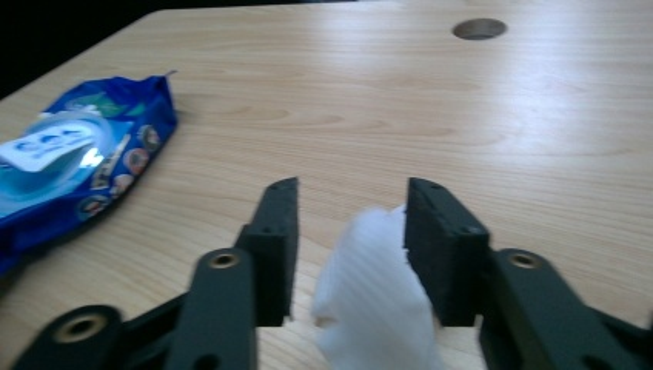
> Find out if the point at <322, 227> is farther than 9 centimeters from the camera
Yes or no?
Yes
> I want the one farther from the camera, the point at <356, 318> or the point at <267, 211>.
The point at <356, 318> is farther.
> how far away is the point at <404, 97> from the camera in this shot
I'd say 27.2 centimeters.
